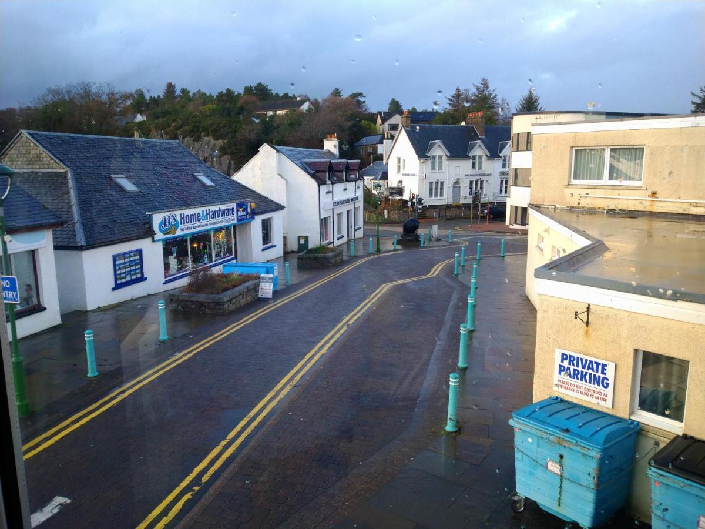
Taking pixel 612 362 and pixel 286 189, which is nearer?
pixel 612 362

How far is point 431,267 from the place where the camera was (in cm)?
2725

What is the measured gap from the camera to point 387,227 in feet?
161

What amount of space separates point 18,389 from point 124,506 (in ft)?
13.7

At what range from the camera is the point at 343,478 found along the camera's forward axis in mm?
7543

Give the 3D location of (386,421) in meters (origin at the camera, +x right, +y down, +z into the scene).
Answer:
(0.61, 2.79, 9.42)

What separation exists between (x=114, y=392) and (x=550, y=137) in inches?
545

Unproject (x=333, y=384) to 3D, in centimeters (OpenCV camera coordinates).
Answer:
(-39, 250, 1109)

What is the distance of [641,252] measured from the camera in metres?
9.00

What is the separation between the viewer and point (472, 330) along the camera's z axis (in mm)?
14859

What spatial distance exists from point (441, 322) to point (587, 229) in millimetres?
5585

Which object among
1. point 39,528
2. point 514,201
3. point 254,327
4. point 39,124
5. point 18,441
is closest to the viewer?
point 18,441

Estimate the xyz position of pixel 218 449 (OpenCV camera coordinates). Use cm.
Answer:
(-210, 291, 833)

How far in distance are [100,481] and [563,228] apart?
10.6 meters

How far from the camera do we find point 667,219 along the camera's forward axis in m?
13.5

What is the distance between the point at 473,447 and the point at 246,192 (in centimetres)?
2277

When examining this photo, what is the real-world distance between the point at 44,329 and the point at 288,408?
29.7 feet

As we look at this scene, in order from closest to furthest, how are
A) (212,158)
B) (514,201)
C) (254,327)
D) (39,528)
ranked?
(39,528)
(254,327)
(514,201)
(212,158)

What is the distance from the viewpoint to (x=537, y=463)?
251 inches

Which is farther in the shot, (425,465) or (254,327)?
(254,327)

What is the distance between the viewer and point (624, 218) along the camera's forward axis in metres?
13.6

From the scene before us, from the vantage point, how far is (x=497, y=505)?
6.81 metres

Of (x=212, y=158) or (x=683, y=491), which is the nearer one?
(x=683, y=491)
